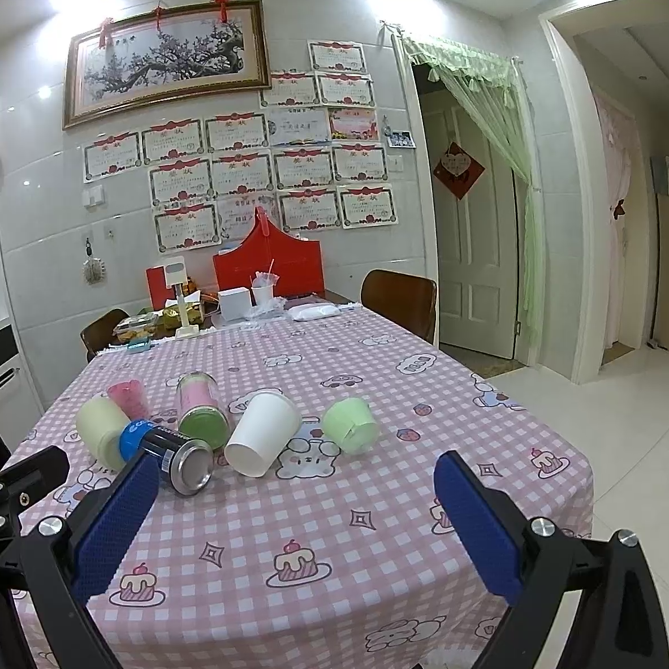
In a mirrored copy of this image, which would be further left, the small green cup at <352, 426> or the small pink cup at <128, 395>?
the small green cup
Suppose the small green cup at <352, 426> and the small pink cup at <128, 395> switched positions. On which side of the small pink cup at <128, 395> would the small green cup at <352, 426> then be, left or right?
left
